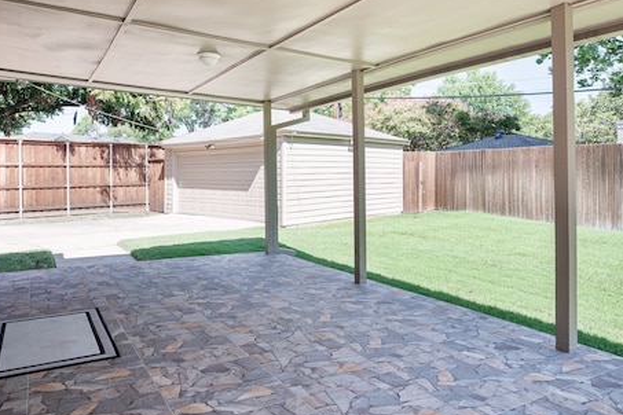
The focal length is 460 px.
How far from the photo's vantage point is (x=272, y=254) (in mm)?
7644

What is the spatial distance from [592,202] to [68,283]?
31.8 ft

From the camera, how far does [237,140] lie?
1251 cm

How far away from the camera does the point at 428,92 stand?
36216mm

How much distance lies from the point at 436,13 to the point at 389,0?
483 millimetres

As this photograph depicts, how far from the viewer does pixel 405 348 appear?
359 centimetres

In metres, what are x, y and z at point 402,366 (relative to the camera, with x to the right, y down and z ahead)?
(0.62, 1.08, 3.27)

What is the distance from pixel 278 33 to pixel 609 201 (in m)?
8.31

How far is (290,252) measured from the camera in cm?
791

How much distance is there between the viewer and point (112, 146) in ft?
47.9

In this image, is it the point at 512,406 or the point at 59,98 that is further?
the point at 59,98

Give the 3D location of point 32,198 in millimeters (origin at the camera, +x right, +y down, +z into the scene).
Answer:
(-8236, -272, 13278)

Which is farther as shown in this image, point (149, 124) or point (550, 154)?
point (149, 124)

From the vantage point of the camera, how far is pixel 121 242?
8.74 meters

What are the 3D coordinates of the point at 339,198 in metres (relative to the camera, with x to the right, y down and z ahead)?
(0.74, -0.27, 12.73)

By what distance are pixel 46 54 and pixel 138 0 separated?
218 centimetres

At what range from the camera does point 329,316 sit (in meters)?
4.35

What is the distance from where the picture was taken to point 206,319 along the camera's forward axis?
4247mm

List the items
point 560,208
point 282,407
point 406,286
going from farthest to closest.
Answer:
1. point 406,286
2. point 560,208
3. point 282,407

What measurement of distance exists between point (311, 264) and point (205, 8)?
4.24 m

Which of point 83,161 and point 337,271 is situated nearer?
point 337,271

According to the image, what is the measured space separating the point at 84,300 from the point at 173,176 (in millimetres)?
10823

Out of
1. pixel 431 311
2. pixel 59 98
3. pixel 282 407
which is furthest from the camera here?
pixel 59 98
